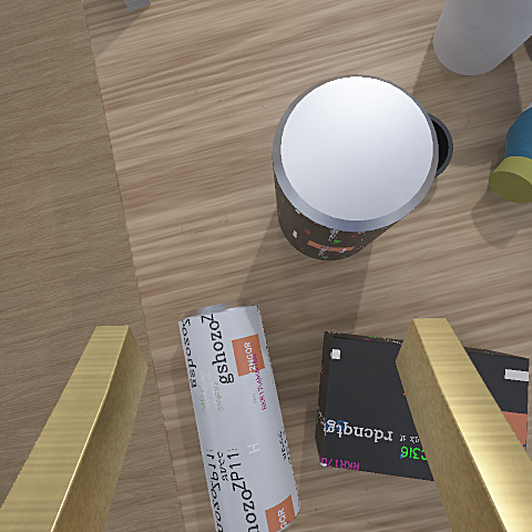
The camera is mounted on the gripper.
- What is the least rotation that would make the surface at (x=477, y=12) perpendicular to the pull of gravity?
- About 86°.
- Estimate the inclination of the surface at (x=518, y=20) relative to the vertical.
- About 4°.
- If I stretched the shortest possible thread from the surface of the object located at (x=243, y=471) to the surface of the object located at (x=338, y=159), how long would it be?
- About 1.8 inches.
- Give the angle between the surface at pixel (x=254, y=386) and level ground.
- About 38°.
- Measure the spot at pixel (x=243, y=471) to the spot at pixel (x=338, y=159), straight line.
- About 6.8 inches.
